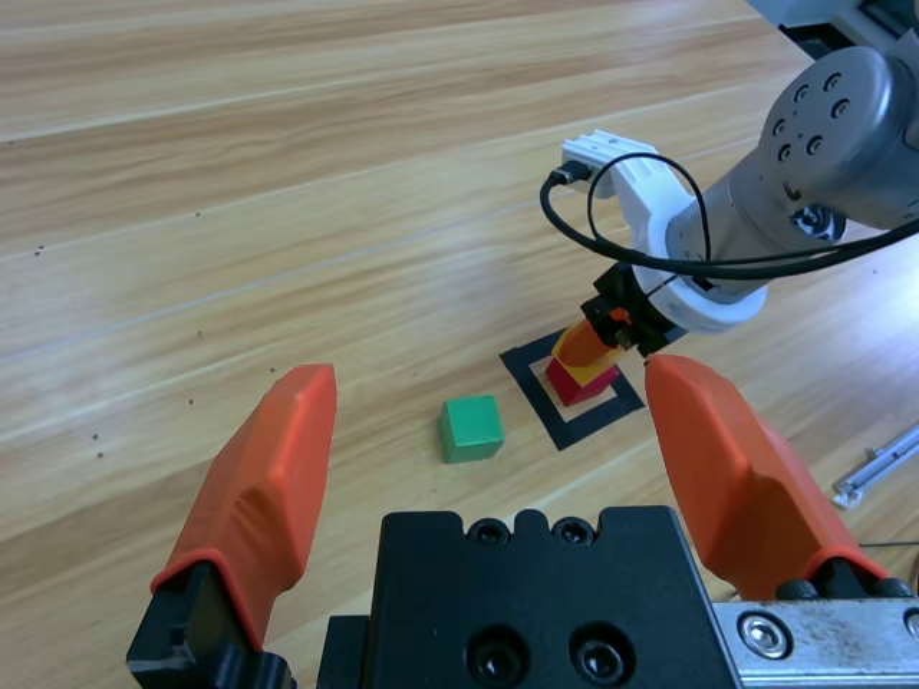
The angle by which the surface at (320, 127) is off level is 0°.
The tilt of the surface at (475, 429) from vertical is 89°.
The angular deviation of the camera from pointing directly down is 32°.
